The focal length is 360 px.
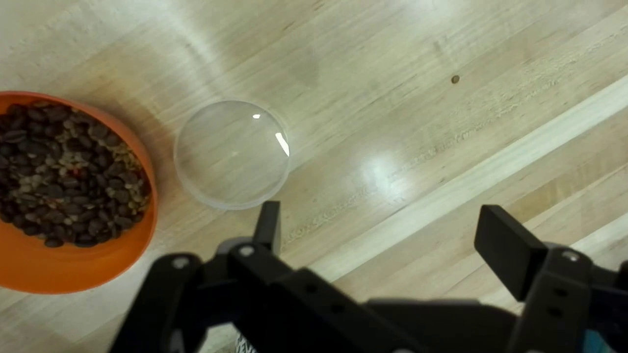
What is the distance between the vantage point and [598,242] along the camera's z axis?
1.125ft

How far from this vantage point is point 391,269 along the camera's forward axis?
0.308 m

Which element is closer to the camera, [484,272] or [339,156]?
[339,156]

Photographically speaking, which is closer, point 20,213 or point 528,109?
point 20,213

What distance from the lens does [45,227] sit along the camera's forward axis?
234mm

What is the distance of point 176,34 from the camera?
8.50 inches

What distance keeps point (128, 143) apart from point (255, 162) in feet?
0.268

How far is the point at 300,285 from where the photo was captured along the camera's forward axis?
0.090m

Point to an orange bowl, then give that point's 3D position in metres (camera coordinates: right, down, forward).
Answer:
(73, 267), at (-0.156, 0.059, 0.234)

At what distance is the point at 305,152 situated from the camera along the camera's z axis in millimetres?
256

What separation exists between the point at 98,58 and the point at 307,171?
148 mm

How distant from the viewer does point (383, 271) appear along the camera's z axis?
1.007ft

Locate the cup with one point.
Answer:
[244,345]

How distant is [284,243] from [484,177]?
170mm

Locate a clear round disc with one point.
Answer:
(233, 154)

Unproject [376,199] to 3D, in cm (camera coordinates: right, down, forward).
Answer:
(4.8, 1.8, 28.0)

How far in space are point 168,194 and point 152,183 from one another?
4.6cm

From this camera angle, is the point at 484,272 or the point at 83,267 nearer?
the point at 83,267

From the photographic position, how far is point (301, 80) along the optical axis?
0.779 ft

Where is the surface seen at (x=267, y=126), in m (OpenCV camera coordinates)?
(-0.032, -0.034, 0.244)
